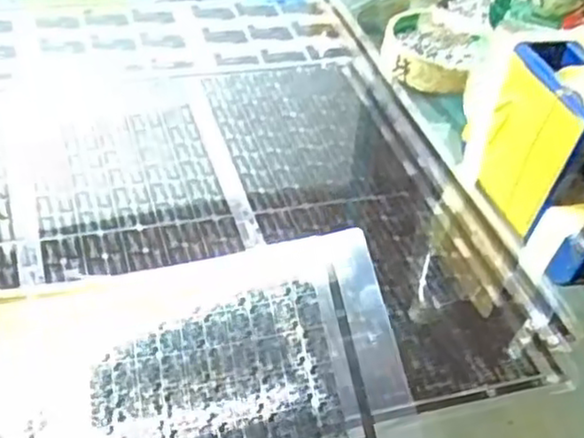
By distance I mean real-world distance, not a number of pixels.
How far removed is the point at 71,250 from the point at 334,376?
159 mm

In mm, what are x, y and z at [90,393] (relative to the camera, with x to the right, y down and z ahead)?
(-87, 75, 278)

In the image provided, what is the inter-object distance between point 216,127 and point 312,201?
90 millimetres

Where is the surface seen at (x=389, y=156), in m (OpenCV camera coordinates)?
(0.062, -0.037, 0.447)

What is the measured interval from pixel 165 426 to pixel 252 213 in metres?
0.15

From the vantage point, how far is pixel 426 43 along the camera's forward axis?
22.37 inches

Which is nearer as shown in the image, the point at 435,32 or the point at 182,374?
the point at 182,374

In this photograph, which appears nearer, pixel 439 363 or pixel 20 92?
pixel 439 363

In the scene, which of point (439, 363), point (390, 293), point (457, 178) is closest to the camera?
point (439, 363)

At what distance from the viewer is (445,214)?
412 mm

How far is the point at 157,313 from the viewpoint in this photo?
306 mm

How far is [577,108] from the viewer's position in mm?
363

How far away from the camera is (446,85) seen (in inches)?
20.31

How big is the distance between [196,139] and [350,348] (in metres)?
0.20

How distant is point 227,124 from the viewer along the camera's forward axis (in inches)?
17.94

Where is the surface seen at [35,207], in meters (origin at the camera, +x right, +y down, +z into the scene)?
(-0.142, -0.005, 0.373)

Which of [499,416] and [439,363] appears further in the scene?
[499,416]

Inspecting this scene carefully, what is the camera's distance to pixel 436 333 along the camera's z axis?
1.100ft

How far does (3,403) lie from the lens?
0.884ft

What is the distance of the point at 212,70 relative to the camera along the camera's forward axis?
0.51 metres

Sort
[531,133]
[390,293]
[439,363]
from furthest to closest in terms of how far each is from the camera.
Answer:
[531,133], [390,293], [439,363]

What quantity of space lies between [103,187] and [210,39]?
0.637 ft

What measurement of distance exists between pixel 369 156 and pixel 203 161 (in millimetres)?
106
